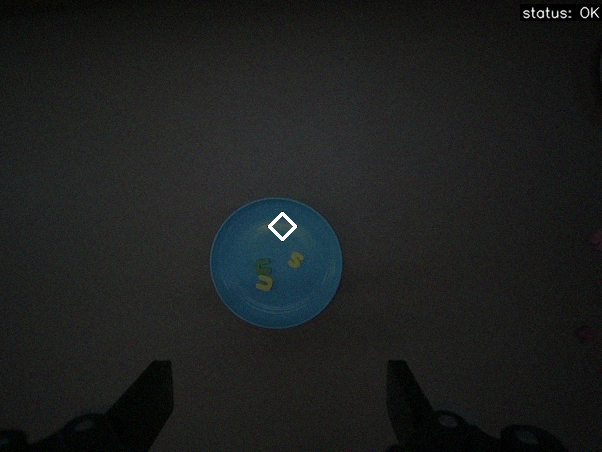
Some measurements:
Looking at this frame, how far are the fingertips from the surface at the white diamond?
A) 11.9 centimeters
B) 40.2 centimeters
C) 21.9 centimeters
B
